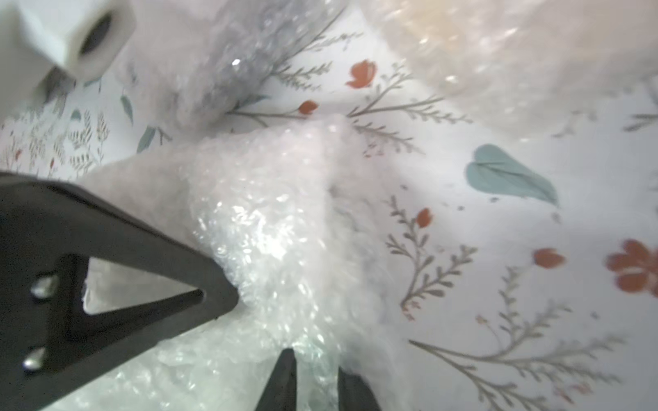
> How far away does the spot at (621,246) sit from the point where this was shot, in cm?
9.3
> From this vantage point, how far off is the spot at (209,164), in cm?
11.7
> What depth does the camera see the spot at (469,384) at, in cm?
9.7
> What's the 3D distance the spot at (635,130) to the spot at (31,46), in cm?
19.3
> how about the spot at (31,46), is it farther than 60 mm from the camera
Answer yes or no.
yes
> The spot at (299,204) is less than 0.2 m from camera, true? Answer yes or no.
yes
